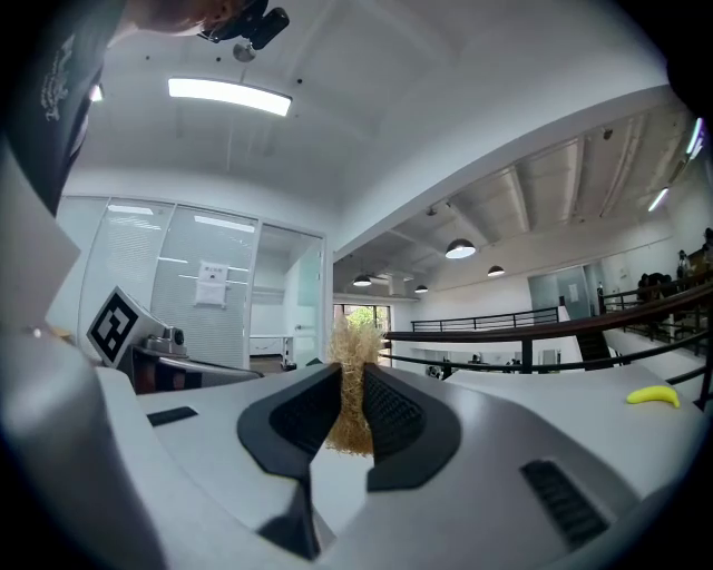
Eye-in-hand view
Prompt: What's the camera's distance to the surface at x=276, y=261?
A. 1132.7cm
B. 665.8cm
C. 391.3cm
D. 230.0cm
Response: D. 230.0cm

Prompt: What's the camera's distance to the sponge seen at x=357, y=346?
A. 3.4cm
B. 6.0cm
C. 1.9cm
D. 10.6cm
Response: D. 10.6cm

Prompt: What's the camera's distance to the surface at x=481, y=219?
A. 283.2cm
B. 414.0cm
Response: B. 414.0cm

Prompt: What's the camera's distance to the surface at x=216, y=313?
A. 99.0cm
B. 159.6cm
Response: B. 159.6cm

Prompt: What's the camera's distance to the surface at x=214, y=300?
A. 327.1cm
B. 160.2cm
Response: B. 160.2cm

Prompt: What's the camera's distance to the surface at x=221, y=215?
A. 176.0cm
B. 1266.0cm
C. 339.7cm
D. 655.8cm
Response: A. 176.0cm

